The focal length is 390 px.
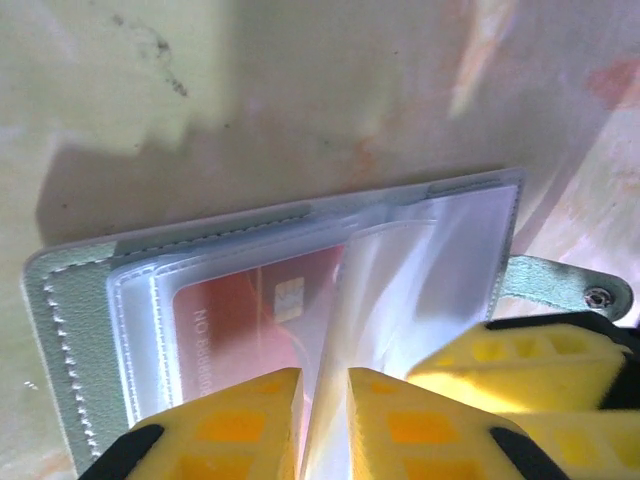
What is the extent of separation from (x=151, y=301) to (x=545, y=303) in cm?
16.4

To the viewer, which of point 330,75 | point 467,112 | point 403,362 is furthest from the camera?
point 403,362

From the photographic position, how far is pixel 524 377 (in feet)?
0.383

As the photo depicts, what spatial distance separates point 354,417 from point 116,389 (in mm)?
51

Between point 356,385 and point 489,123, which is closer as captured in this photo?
point 356,385

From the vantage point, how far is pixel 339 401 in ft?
0.447

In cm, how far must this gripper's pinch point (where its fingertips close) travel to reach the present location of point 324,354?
2.7

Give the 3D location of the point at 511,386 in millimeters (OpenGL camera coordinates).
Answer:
(58, -45, -118)

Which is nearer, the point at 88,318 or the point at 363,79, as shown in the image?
the point at 88,318

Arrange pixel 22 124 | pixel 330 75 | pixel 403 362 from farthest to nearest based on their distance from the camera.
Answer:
1. pixel 403 362
2. pixel 330 75
3. pixel 22 124

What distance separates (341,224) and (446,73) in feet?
0.178

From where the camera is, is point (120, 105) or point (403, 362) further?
point (403, 362)

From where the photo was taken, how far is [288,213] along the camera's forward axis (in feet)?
0.315

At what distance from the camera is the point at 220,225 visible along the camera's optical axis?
0.281 ft

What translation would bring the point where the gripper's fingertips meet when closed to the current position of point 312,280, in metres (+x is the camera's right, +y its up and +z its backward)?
(-0.003, 0.019, -0.012)

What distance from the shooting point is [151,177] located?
2.93 inches

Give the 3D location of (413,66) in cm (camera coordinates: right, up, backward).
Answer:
(2.5, 4.6, -10.5)

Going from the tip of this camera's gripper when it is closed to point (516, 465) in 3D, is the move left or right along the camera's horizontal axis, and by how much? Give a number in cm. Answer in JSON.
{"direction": "right", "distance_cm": 2.7}

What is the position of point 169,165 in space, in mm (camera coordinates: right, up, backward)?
(-29, 14, -76)

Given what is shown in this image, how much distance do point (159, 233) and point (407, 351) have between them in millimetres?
109

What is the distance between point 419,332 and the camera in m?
0.152

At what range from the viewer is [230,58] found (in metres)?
0.076

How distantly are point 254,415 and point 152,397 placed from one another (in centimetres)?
3.3

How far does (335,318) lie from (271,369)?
2.4 centimetres

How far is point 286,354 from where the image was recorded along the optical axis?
11.1 centimetres

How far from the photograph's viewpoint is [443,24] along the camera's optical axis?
0.349 feet

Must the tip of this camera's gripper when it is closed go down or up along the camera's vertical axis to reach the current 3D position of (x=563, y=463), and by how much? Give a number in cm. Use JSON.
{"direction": "down", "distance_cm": 1.9}
